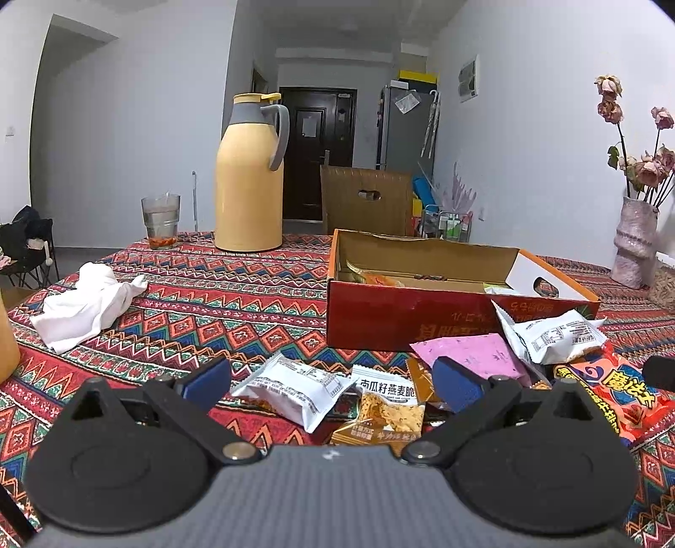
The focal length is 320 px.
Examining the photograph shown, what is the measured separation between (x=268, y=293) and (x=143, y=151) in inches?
113.31

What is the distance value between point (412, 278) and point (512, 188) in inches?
55.12

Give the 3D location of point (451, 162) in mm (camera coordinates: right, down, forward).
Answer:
(1008, -1012, 2419)

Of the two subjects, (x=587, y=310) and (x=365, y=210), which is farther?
(x=365, y=210)

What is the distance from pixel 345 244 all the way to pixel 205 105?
101.52 inches

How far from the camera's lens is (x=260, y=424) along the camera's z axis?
0.200 m

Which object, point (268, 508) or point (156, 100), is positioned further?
point (156, 100)

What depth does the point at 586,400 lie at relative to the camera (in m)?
0.067

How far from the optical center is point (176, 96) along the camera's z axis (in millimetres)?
2219

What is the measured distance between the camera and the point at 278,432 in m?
0.194

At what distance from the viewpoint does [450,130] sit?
7.870 ft

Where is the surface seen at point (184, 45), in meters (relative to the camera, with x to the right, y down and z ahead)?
(-1.352, -2.149, 2.027)

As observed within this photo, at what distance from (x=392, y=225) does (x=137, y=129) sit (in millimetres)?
2635

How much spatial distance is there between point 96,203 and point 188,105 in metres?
1.439

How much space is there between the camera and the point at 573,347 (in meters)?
0.198

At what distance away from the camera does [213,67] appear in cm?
214.4

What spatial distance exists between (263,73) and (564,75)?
3490 millimetres

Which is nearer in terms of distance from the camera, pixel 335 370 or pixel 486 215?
pixel 335 370

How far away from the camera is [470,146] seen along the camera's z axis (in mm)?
2019

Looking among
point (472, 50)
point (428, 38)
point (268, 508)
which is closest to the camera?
point (268, 508)

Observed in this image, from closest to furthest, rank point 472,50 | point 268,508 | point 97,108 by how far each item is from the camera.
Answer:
point 268,508 → point 472,50 → point 97,108

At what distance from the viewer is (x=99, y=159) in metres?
2.374

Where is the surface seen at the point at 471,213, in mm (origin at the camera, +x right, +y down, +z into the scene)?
(964, -474, 2004)
